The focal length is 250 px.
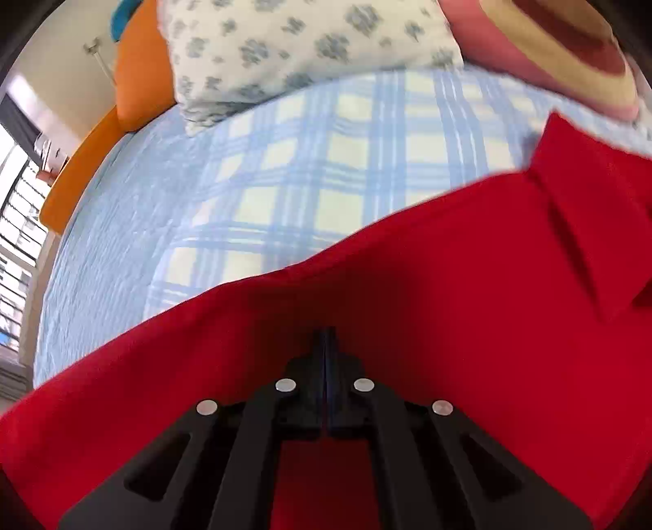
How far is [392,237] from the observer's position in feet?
0.429

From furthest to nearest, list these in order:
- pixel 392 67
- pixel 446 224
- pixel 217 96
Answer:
1. pixel 217 96
2. pixel 392 67
3. pixel 446 224

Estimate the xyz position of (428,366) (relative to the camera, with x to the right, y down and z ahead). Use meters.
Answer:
(0.045, 0.042, 0.101)

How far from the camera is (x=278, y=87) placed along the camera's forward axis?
0.778 feet

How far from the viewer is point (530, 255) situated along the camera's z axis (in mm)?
102

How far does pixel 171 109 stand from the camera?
45.2 centimetres

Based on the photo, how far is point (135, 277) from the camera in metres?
0.240

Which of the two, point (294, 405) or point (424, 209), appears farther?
point (424, 209)

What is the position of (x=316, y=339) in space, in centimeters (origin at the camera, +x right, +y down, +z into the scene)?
(-0.4, 2.9, 10.6)

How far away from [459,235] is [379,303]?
0.058 meters

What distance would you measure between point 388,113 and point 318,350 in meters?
0.186

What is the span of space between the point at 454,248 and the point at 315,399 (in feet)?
0.324

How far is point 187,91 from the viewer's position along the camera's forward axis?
0.257m

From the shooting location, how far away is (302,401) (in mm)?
75

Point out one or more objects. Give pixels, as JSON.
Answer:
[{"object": "blue-and-cream checked bedcover", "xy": [326, 171]}, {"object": "orange headboard", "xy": [138, 69]}, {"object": "flower-print pillow", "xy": [309, 44]}]

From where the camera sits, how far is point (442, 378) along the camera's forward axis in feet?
0.319

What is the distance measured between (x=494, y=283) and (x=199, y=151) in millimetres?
377

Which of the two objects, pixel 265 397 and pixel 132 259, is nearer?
pixel 265 397
